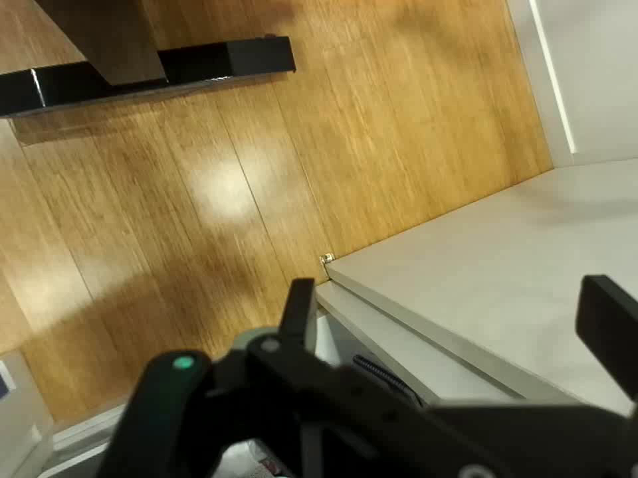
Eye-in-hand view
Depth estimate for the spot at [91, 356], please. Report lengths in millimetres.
1135mm
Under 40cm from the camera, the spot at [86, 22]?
No
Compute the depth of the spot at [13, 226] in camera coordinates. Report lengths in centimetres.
108.9cm
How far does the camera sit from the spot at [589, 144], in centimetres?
117.1cm
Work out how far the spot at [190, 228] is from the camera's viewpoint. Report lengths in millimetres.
1156mm
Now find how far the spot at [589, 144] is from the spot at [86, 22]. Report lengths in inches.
43.4in
